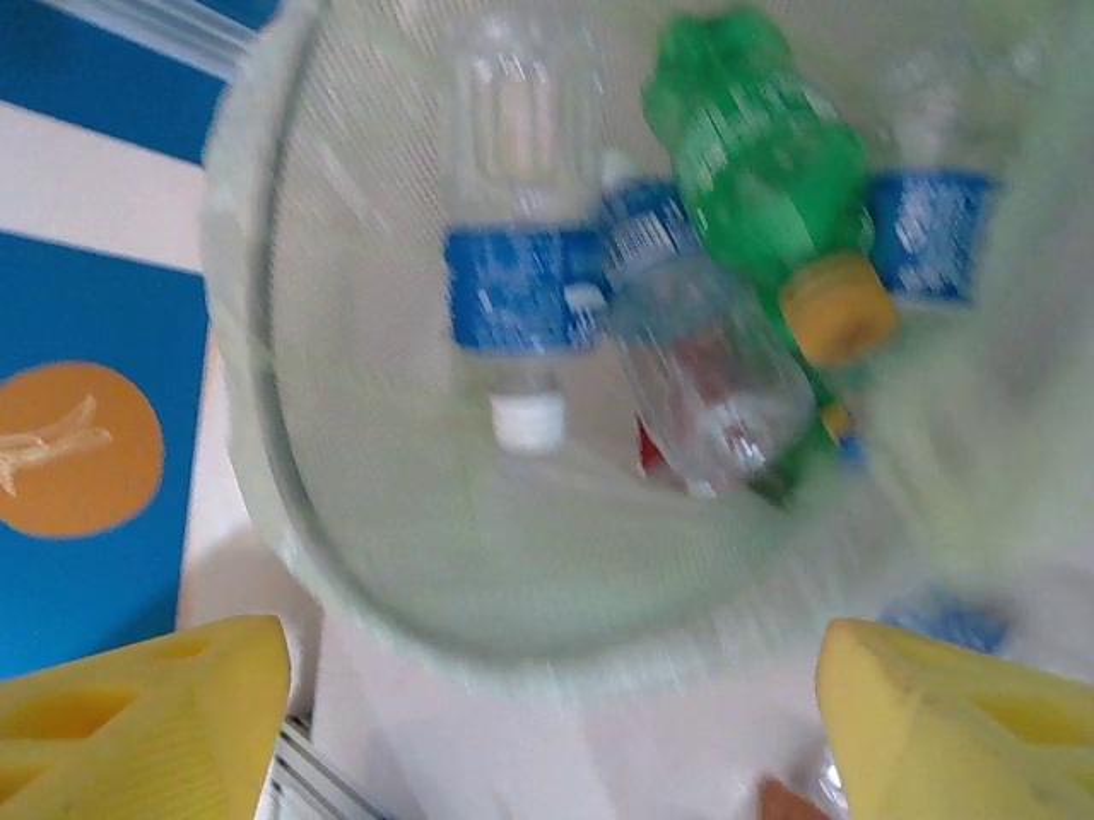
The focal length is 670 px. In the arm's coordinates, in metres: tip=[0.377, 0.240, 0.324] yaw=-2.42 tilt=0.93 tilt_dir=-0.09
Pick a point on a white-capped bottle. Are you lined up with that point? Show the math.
White-capped bottle: at (513, 291)
Going straight down, the gripper lands at: (755, 607)
Gap right in the picture: about -0.102 m
Gap up in the picture: about 0.099 m
Picture right, in the arm's axes = (cos(yaw), sin(yaw)) = (cos(-2.42), sin(-2.42)) = (-0.751, -0.661)
Picture up, in the arm's axes = (-sin(yaw), cos(yaw)) = (0.661, -0.751)
Move = gap right * picture right + gap up * picture up = -0.102 * (-0.751, -0.661) + 0.099 * (0.661, -0.751) = (0.142, -0.007) m
Goal = tip + move = (0.377, 0.240) + (0.142, -0.007) = (0.519, 0.233) m
Length of the move = sqrt(0.142^2 + (-0.007)^2) = 0.142 m
Lined up (within 0.02 m)? 0.142 >= 0.02, so no
